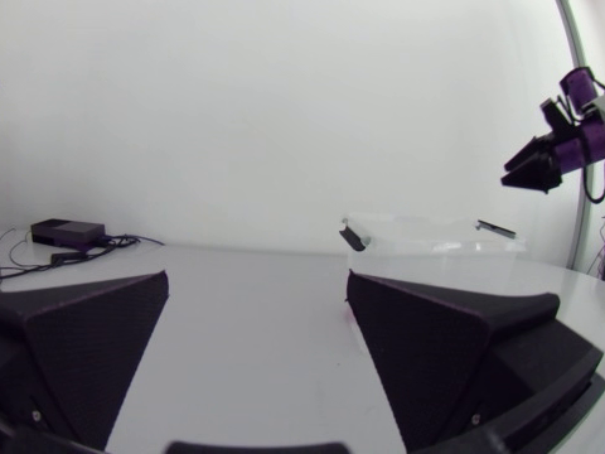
Can you estimate how far the surface at (168, 227) is from the surface at (310, 264), in m? A rough figure will do. Answer in JSON. -> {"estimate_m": 0.43}
Camera-to-surface at (93, 111) range, in m? A rough figure will do. Answer in JSON. -> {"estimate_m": 0.66}
The container @ (432, 227) vs the surface at (168, 227), which is nearer the lens? Answer in JSON. -> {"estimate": "container @ (432, 227)"}
what depth is the surface at (449, 212) at
Report lengths in m. A rough figure will do. Answer in JSON. -> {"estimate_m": 0.84}
For this photo, is the surface at (403, 390) or the surface at (468, 139) closer to the camera? Answer in JSON. -> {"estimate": "surface at (403, 390)"}
From the viewpoint of this shot, is the surface at (310, 264) under 0.3m away? Answer in JSON. -> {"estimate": false}
